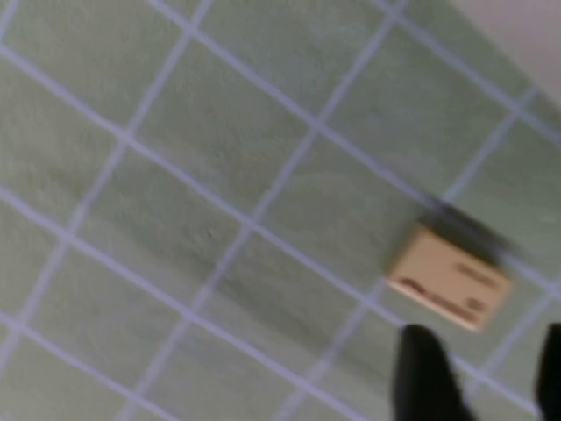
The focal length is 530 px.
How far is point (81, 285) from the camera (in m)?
0.196
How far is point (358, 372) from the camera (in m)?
0.200
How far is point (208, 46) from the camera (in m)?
0.172
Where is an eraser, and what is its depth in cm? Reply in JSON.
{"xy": [450, 278], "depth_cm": 18.4}
